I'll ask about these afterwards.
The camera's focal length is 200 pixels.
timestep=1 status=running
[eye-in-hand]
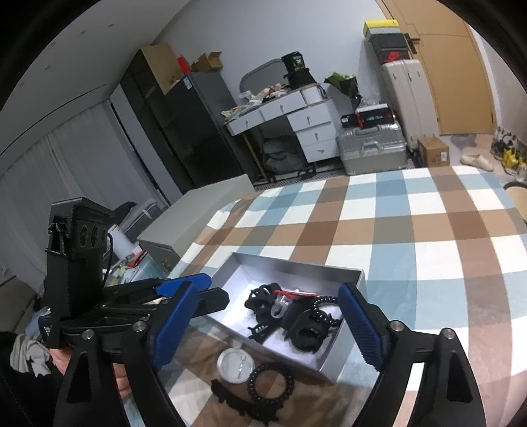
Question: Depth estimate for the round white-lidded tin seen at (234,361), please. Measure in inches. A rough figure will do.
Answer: 7 inches

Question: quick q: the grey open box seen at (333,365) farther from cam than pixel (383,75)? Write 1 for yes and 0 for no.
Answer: 0

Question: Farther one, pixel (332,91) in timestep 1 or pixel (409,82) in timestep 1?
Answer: pixel (332,91) in timestep 1

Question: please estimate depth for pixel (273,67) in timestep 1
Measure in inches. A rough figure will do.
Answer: 60 inches

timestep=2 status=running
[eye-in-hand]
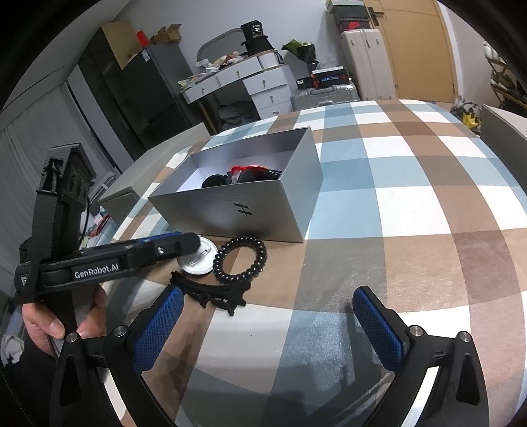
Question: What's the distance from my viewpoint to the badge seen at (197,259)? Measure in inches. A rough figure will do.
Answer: 7 inches

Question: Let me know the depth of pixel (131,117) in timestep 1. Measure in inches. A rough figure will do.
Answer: 86 inches

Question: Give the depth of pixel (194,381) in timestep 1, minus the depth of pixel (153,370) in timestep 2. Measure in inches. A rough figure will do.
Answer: 3 inches

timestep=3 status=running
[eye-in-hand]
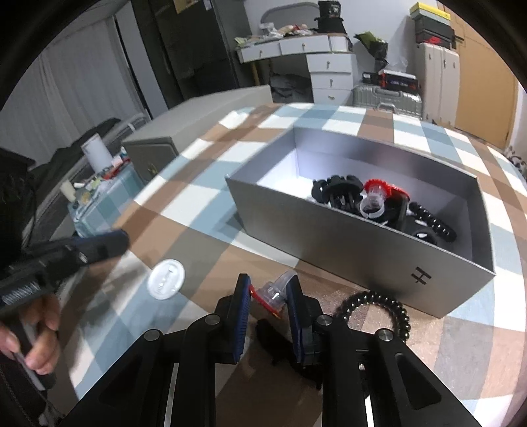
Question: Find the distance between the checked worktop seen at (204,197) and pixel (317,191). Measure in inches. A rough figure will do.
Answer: 6 inches

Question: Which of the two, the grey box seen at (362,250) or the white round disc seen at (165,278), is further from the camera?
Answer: the white round disc

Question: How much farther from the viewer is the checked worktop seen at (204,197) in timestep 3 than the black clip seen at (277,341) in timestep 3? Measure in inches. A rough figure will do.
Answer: 5 inches

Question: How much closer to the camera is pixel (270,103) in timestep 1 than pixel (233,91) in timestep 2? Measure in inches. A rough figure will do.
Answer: 14 inches

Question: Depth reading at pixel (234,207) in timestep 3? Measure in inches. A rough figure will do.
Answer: 9 inches

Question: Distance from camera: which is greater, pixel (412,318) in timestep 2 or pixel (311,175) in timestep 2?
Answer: pixel (311,175) in timestep 2

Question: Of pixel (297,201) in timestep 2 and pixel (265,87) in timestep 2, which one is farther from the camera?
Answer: pixel (265,87) in timestep 2

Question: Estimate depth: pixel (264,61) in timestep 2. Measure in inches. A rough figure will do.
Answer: 47 inches

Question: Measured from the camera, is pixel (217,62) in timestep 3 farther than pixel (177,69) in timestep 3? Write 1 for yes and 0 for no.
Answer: 0

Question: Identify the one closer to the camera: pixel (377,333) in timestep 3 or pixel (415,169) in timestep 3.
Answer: pixel (377,333) in timestep 3

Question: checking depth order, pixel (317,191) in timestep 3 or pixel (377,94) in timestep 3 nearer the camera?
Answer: pixel (317,191) in timestep 3

